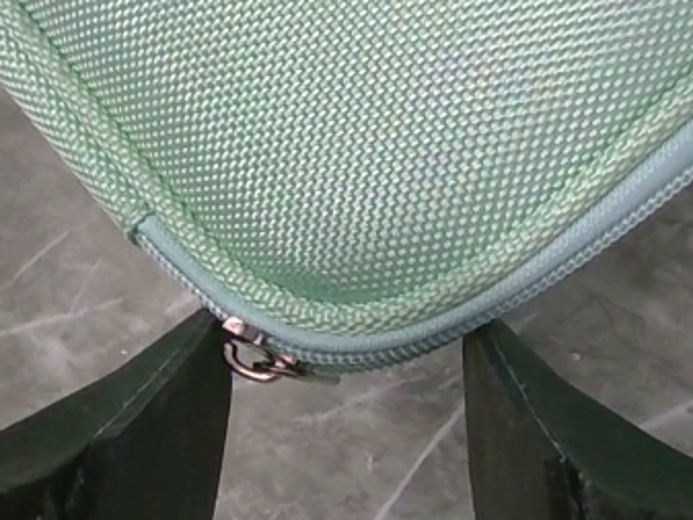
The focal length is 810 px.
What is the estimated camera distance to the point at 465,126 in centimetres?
12.0

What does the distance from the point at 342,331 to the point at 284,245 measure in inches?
0.64

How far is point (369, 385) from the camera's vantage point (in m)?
0.219

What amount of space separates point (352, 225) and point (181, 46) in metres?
0.040

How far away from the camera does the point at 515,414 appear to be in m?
0.095

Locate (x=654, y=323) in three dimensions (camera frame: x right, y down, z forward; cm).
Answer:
(7.8, 1.6, 20.3)

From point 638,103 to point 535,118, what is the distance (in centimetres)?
1.5

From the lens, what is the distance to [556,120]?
117 mm

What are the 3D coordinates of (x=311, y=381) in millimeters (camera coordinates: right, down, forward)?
(-9, 33, 222)

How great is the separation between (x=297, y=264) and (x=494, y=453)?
4.2cm

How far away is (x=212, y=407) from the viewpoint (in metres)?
0.131

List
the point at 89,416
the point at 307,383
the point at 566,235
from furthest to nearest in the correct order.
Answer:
the point at 307,383 → the point at 566,235 → the point at 89,416

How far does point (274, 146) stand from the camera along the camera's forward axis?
0.418 feet

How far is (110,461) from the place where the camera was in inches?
3.28

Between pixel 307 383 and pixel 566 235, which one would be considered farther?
pixel 307 383

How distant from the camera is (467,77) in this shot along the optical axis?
0.121 metres

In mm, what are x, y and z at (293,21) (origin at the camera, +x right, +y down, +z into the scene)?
(-8, -38, 126)

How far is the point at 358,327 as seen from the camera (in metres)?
0.125

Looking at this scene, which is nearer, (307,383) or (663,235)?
(663,235)

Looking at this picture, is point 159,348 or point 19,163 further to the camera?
point 19,163

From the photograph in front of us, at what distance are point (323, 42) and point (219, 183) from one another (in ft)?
0.092

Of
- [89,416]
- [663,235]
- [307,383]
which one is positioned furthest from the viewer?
[307,383]

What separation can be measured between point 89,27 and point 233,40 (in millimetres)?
25
